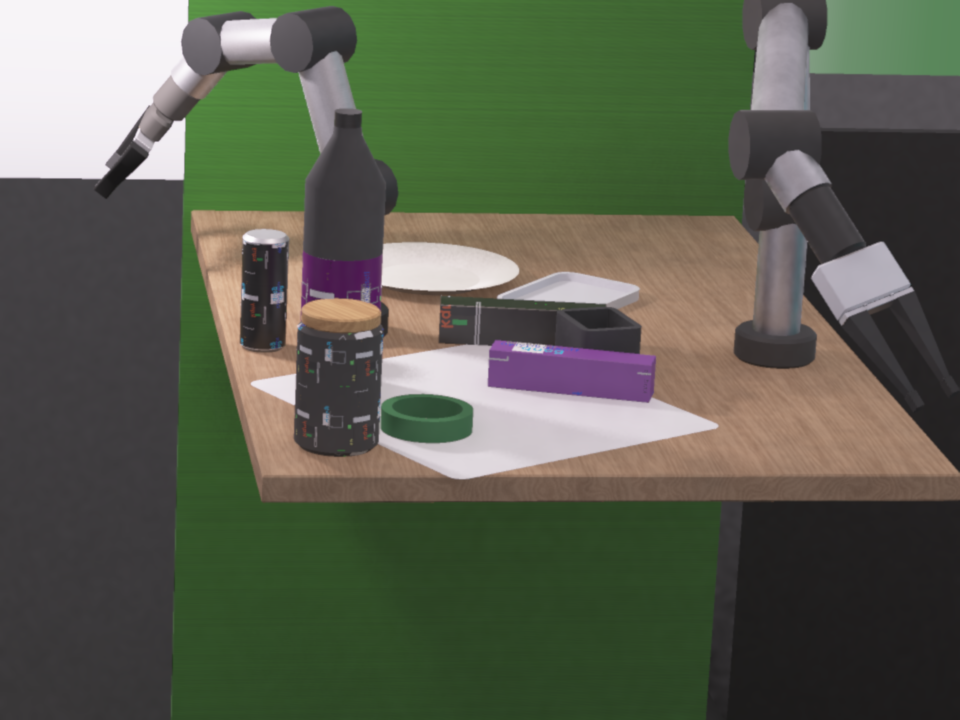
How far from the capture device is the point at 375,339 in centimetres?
346.8

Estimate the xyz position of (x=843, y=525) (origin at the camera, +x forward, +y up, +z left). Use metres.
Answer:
(5.021, -0.247, -0.543)

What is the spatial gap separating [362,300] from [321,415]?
0.230m

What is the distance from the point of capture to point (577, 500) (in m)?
3.479

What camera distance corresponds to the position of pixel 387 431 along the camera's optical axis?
3.567 metres

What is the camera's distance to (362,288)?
366.1 cm

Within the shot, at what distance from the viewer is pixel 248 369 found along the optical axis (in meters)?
3.773

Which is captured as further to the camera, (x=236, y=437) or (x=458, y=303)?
(x=236, y=437)

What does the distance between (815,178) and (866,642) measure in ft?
5.672

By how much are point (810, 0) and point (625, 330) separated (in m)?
0.437

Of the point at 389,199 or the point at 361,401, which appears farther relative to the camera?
the point at 389,199

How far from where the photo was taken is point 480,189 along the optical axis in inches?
177.22

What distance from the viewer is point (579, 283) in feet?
13.720

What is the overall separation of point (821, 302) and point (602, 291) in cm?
83.8

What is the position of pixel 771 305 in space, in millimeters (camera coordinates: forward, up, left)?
(3874, 63, -336)

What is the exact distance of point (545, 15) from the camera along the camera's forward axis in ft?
14.584

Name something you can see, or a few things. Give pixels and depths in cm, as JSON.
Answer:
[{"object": "jar", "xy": [338, 377], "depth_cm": 345.9}, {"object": "can", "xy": [264, 290], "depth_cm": 381.3}]

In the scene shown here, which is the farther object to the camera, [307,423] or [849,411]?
[849,411]
